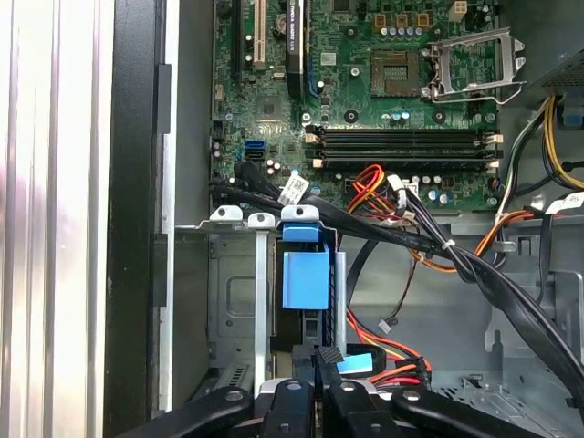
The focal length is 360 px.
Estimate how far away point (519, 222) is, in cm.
26.8
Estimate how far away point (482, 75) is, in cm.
30.9
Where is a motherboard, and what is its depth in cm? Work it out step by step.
Pixel: (323, 96)
Edge pixels: (213, 106), (496, 106)
Span in the image = 496 - 213 = 283 px
Physical span: about 24.4 cm
Distance = focal length * physical span / span in the image = 360 * 24.4 / 283 = 31.0 cm
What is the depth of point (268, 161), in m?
0.300
